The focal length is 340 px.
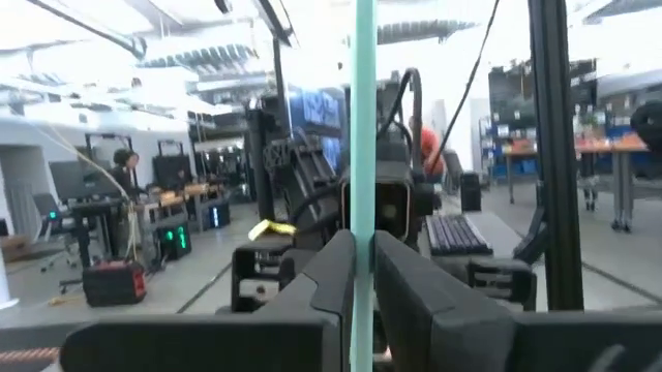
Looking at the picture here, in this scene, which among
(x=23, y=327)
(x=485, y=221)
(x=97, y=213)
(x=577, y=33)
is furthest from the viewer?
(x=577, y=33)

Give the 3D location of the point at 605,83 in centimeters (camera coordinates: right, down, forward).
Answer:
(398.6, -155.6, 485.6)

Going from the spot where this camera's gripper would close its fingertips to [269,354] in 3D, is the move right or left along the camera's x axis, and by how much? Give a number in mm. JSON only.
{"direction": "left", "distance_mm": 17}

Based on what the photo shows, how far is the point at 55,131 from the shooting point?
4840 millimetres

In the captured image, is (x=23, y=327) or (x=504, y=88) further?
(x=504, y=88)

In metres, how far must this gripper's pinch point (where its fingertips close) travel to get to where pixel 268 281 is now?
0.129

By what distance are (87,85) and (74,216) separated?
87.57 inches

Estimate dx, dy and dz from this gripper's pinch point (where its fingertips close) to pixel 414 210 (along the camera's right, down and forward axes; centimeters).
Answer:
(4.1, -0.6, 10.4)

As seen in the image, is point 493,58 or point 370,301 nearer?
point 370,301

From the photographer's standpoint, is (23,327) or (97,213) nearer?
(23,327)

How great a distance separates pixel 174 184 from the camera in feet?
18.032

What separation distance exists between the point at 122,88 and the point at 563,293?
20.501 feet

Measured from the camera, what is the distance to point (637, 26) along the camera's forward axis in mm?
4706

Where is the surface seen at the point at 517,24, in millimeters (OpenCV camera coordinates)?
(2683, -2407, 4835)

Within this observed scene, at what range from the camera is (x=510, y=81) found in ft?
17.332

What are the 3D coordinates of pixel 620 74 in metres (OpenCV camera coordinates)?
(4.090, -1.634, 4.733)

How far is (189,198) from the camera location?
5.441 m

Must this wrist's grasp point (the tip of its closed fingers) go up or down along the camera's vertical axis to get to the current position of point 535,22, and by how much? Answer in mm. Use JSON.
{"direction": "up", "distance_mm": 254}

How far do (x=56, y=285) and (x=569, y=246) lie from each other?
222.81 inches

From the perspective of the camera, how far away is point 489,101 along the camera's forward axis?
17.564ft

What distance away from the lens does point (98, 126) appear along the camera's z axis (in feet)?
16.684

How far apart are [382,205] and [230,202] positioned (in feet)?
19.541

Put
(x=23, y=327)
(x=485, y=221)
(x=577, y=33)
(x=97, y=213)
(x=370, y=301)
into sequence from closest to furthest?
(x=370, y=301)
(x=485, y=221)
(x=23, y=327)
(x=97, y=213)
(x=577, y=33)

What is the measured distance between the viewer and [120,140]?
17.077 ft

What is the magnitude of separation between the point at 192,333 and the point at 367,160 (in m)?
0.069

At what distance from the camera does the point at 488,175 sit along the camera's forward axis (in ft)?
17.860

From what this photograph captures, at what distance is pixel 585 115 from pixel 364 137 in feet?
20.733
